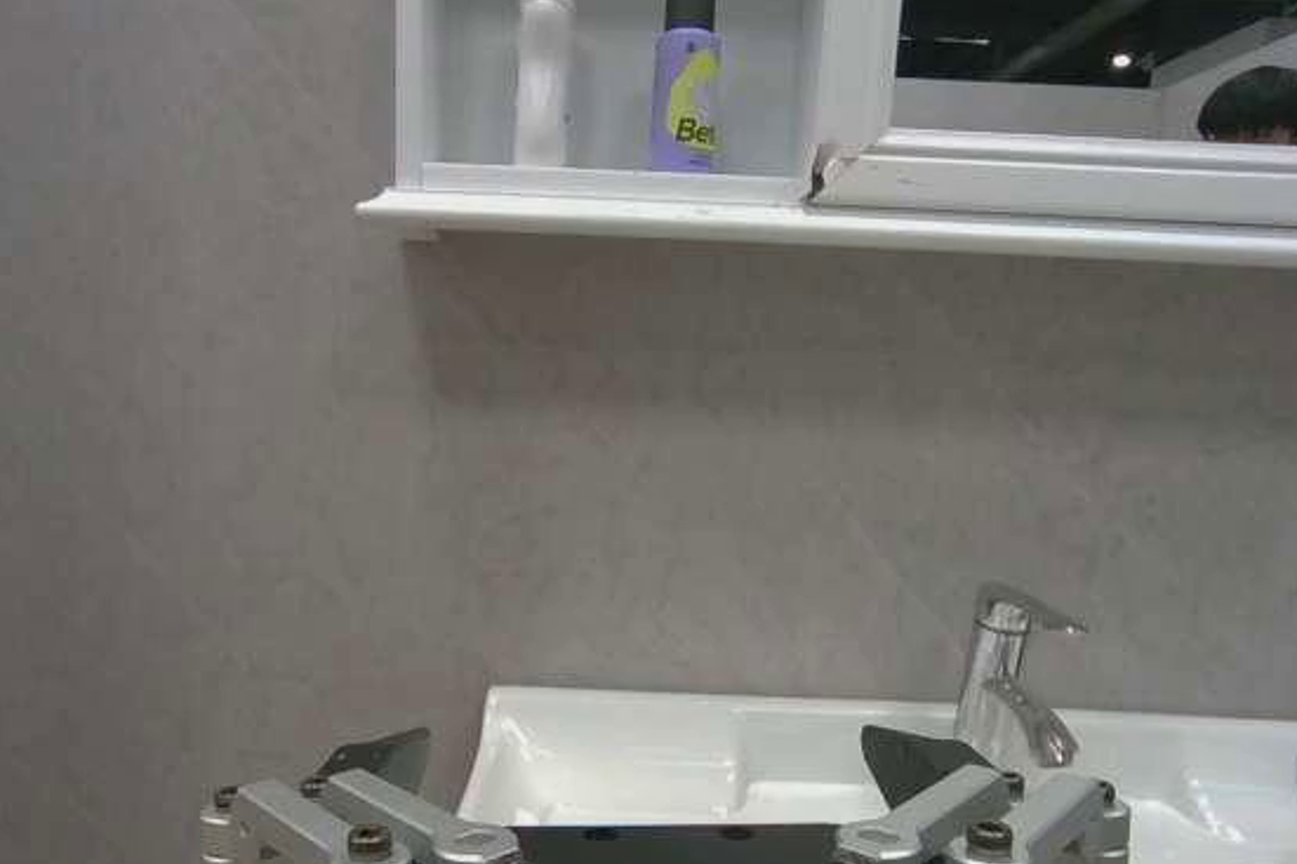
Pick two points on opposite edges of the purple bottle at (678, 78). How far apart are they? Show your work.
Actual size: about 4.2 cm
Endpoints: (654, 77), (718, 80)
Size in pixels = sqrt((718 - 654)^2 + (80 - 77)^2) = 64 px
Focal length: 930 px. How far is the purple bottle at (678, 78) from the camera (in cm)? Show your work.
Distance from the camera = focal length * actual size / size in pixels = 930 * 4.2 / 64 = 61.0 cm
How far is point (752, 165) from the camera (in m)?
0.702
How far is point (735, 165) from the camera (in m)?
0.704
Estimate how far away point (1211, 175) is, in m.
0.587
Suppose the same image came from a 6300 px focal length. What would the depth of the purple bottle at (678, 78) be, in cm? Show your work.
Distance from the camera = focal length * actual size / size in pixels = 6300 * 4.2 / 64 = 413.4 cm
